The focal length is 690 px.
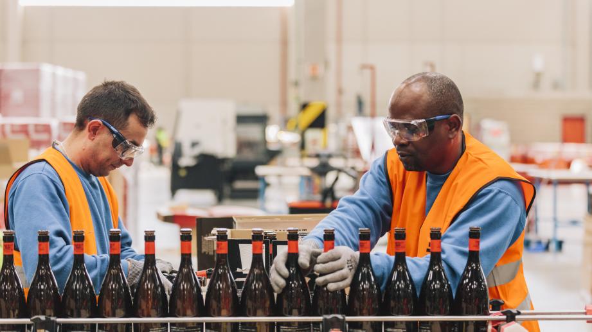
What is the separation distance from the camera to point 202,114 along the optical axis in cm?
1375

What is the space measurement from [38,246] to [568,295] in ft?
20.3

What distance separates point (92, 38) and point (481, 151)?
72.8 ft

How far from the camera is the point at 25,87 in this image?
865 cm

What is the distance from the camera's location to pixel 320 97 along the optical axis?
1140 centimetres

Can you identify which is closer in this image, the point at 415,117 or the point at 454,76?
the point at 415,117

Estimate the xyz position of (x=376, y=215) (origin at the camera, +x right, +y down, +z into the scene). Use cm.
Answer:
(31, 19, 264)

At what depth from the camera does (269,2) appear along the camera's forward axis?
34.1 ft

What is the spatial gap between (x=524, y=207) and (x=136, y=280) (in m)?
1.26

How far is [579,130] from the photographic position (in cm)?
2336

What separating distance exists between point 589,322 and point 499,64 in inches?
887

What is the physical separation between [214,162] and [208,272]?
37.0 ft

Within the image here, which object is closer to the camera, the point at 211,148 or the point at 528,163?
the point at 211,148

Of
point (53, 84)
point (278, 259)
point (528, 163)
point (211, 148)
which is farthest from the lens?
point (528, 163)

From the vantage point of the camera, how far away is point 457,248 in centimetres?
207

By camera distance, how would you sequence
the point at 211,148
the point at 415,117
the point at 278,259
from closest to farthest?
the point at 278,259
the point at 415,117
the point at 211,148

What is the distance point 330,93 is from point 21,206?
21.4 meters

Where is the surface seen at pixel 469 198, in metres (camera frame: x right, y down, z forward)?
(0.56, 0.10, 2.20)

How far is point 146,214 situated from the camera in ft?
41.7

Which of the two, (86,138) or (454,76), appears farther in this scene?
(454,76)

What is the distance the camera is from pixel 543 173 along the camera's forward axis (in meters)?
8.93

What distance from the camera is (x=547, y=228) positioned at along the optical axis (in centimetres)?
1160

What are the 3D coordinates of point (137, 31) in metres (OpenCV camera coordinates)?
(-5.29, -4.51, 22.94)
